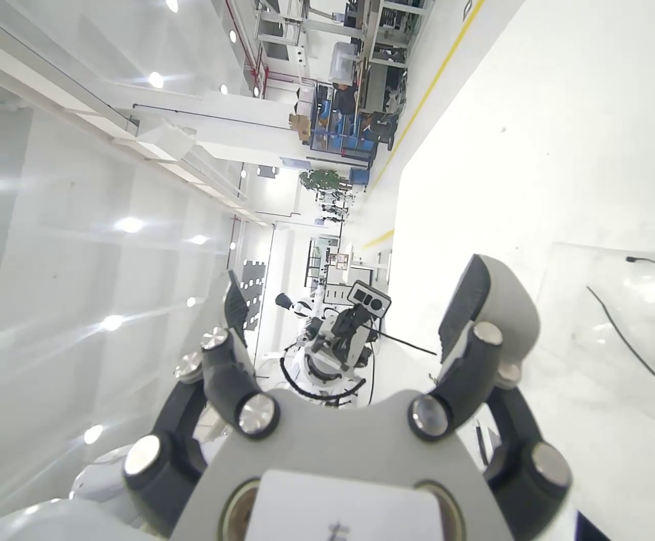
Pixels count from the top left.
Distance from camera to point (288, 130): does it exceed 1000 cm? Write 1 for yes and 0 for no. 0
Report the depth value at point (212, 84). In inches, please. 213.8 in, roughly.
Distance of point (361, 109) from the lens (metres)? It's about 3.892 m away.
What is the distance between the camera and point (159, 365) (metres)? It's 5.230 m away.
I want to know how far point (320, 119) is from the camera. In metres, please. Approximately 4.870 m.
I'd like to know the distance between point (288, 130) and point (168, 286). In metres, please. Close to 4.593 m.
